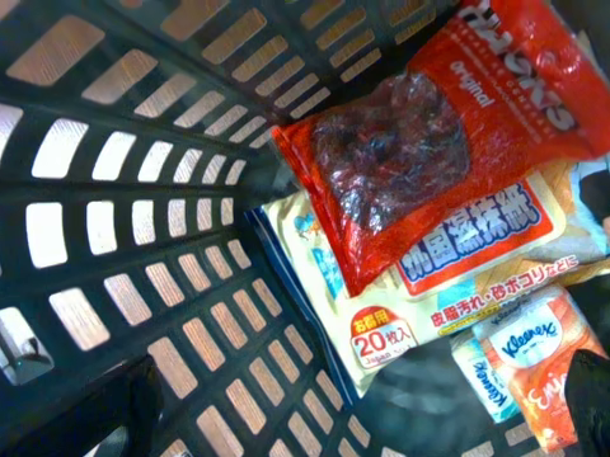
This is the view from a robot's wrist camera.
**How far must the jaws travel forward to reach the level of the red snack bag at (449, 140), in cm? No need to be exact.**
Around 13 cm to go.

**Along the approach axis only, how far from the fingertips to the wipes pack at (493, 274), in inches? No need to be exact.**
That'd be 5 in.

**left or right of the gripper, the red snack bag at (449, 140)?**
Easy: right.

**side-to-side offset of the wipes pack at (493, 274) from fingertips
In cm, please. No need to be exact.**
Roughly 7 cm to the right.

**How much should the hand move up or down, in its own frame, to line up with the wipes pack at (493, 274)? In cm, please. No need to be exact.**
Go 5 cm down.

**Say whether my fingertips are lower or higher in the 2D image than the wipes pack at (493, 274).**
In the 2D image, the fingertips appear lower than the wipes pack at (493, 274).

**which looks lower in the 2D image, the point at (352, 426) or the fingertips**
In the 2D image, the point at (352, 426) appears lower than the fingertips.

